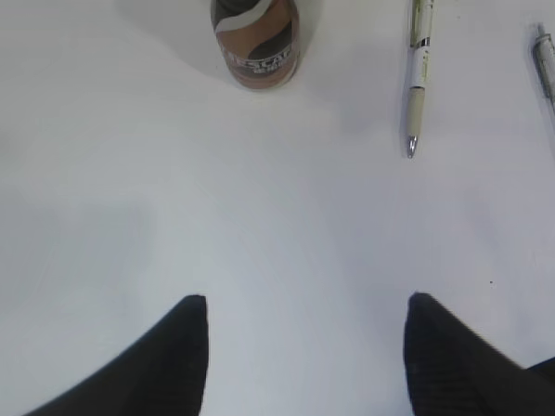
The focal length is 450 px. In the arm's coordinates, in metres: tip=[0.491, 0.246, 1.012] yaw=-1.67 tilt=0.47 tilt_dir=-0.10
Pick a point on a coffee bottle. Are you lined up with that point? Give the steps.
Coffee bottle: at (256, 31)
Spot straight below the gripper: (302, 278)
Offset right in the picture ≈ -0.029 m
Offset up in the picture ≈ 0.150 m
Picture right, in the arm's axes = (cos(yaw), sin(yaw)) = (cos(-1.67), sin(-1.67)) = (-0.099, -0.995)
Picture up, in the arm's axes = (-sin(yaw), cos(yaw)) = (0.995, -0.099)
Move = offset right × picture right + offset up × picture up = -0.029 × (-0.099, -0.995) + 0.150 × (0.995, -0.099) = (0.152, 0.014) m
Target = tip + move = (0.491, 0.246) + (0.152, 0.014) = (0.643, 0.260) m
Distance to move = √(0.152² + 0.014²) = 0.153 m
Lined up (within 0.02 m)? 0.153 ≥ 0.02, so no
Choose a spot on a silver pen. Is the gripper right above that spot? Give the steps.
Silver pen: at (545, 55)
Spot straight below the gripper: (302, 278)
Offset right in the picture ≈ 0.192 m
Offset up in the picture ≈ 0.178 m
Picture right, in the arm's axes = (cos(yaw), sin(yaw)) = (cos(-1.67), sin(-1.67)) = (-0.099, -0.995)
Picture up, in the arm's axes = (-sin(yaw), cos(yaw)) = (0.995, -0.099)
Move = offset right × picture right + offset up × picture up = 0.192 × (-0.099, -0.995) + 0.178 × (0.995, -0.099) = (0.158, -0.209) m
Target = tip + move = (0.491, 0.246) + (0.158, -0.209) = (0.649, 0.037) m
Distance to move = √(0.158² + (-0.209)²) = 0.262 m
Lined up (within 0.02 m)? 0.262 ≥ 0.02, so no
